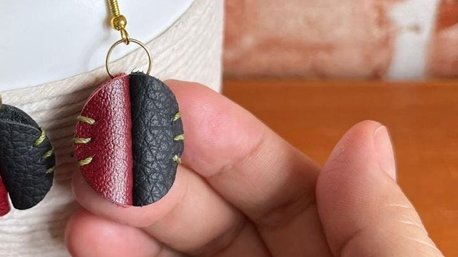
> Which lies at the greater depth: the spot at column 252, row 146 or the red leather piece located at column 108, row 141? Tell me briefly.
That would be the spot at column 252, row 146.
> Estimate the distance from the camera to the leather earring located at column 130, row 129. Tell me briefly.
It's about 9.9 inches away.
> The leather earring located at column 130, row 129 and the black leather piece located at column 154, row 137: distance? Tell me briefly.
Estimated: 0.3 inches.
